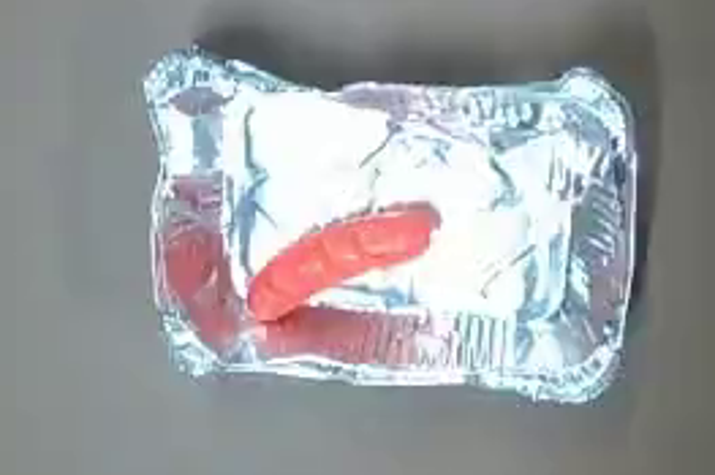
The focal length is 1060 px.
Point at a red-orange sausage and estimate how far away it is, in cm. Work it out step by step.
Location: (379, 240)
Edges: (249, 294), (435, 212)
Size in the image = √((435 − 249)² + (294 − 212)²) = 203 px
Physical size ≈ 10.2 cm
Depth = focal length × physical size ÷ size in the image = 1060 × 10.2 ÷ 203 = 53.3 cm
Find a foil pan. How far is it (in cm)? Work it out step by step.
Location: (512, 302)
Edges: (152, 214), (635, 238)
Size in the image = √((635 − 152)² + (238 − 214)²) = 484 px
Physical size ≈ 23.1 cm
Depth = focal length × physical size ÷ size in the image = 1060 × 23.1 ÷ 484 = 50.6 cm
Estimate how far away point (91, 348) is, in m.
0.552
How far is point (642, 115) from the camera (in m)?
0.516
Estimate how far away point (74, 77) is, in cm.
52.2
